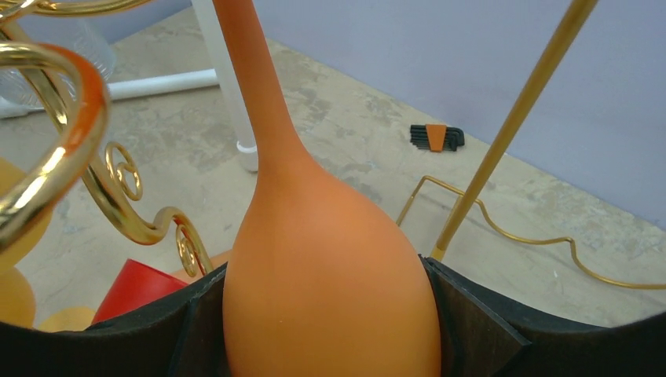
[request] Which is the far one, the point at [434, 335] or the point at [477, 185]?
[reply] the point at [477, 185]
[request] How distant is the point at [63, 107] from the point at [434, 335] in m? A rough figure will do.
[reply] 0.16 m
[request] Does the point at [495, 312] lie beyond 0.04 m of the camera? Reply YES or NO.
[reply] YES
[request] Which would the camera see as farther away: the point at [184, 320] or the point at [63, 107]?
[reply] the point at [63, 107]
[request] The point at [395, 144]: less than 1 m from camera? Reply YES or NO.
[reply] YES
[request] Tell me how far into the scene the point at [192, 159] sits, measured from the camera. Report lengths in m. A rough figure will do.
[reply] 0.47 m
[request] In the actual world, the point at [192, 159] is how far from the point at [477, 185] in m? A rough figure will do.
[reply] 0.38 m
